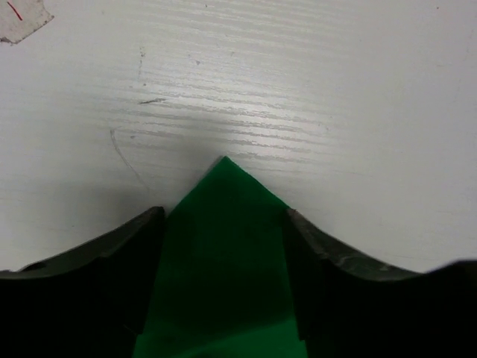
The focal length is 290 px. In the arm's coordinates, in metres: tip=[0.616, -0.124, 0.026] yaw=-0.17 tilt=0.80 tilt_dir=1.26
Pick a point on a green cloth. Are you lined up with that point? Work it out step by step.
Green cloth: at (220, 302)
Where the gripper would land, going straight down: (222, 214)
Gap right in the image ~ -0.001 m
Gap up in the image ~ -0.047 m
Image right, in the arm's axes = (cos(yaw), sin(yaw)) = (cos(-0.17), sin(-0.17)) = (0.986, -0.169)
Image up, in the arm's axes = (-sin(yaw), cos(yaw)) = (0.169, 0.986)
Move = gap right * image right + gap up * image up = -0.001 * (0.986, -0.169) + (-0.047) * (0.169, 0.986) = (-0.009, -0.046) m
New position = tip + move = (0.616, -0.124) + (-0.009, -0.046) = (0.607, -0.170) m
Length of the move = sqrt((-0.009)**2 + (-0.046)**2) = 0.047 m
Lined up (within 0.02 m)? 0.047 >= 0.02, so no
